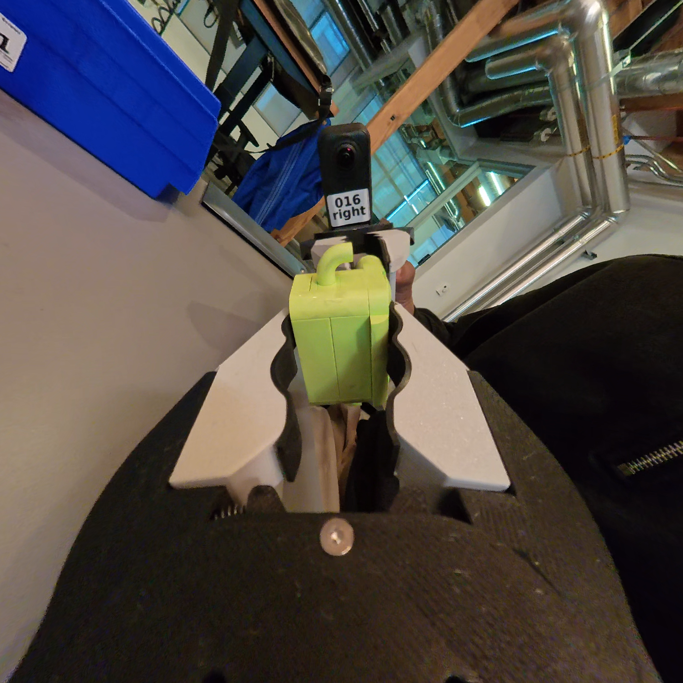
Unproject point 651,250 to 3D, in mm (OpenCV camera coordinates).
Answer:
(2428, -709, 2244)

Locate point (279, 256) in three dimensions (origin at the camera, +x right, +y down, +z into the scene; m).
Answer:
(-0.104, -0.143, 0.481)

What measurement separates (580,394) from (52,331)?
34.6 centimetres

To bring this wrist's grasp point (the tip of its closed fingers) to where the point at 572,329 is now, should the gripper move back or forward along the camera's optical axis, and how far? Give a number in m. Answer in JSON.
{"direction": "forward", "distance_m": 0.115}

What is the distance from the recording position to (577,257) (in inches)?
102.86

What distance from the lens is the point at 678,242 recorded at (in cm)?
214.9

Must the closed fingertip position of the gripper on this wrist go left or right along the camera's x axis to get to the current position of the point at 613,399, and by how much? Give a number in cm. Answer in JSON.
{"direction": "right", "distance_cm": 20.4}

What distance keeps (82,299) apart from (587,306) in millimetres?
397

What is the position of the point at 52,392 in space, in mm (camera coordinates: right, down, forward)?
(-121, 21, 120)

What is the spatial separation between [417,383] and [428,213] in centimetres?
426.7

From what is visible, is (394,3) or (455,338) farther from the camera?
(394,3)

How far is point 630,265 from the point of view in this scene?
0.282 metres

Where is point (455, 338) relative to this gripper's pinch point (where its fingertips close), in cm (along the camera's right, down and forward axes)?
(16.0, 1.0, 25.0)

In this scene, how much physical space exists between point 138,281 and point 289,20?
1485 millimetres

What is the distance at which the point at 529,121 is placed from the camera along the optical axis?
115.99 inches

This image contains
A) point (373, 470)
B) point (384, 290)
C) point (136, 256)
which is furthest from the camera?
point (373, 470)

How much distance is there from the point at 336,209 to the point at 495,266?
327.6 cm

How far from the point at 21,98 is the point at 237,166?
1763 mm

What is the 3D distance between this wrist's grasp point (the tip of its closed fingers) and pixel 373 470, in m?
0.169

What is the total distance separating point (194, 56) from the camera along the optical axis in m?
4.721

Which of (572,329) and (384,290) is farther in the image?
(572,329)

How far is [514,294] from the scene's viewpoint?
2.744 metres

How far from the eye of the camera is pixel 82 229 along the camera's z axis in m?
0.191

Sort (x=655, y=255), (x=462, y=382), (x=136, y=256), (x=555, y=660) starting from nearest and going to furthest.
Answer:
(x=555, y=660) < (x=462, y=382) < (x=136, y=256) < (x=655, y=255)

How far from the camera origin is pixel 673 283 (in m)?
0.244

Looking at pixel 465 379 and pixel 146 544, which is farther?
pixel 465 379

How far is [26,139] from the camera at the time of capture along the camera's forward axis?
207 mm
